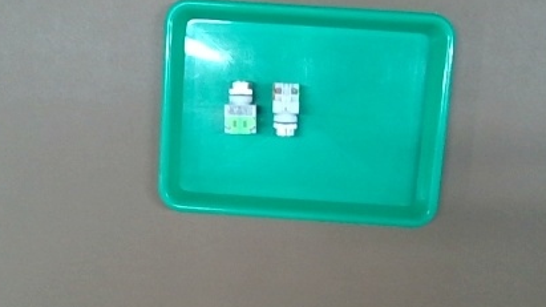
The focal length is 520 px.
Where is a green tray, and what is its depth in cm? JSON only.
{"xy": [360, 162], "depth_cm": 64.0}
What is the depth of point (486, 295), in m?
0.659
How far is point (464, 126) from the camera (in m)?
0.632
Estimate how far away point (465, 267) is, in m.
0.655
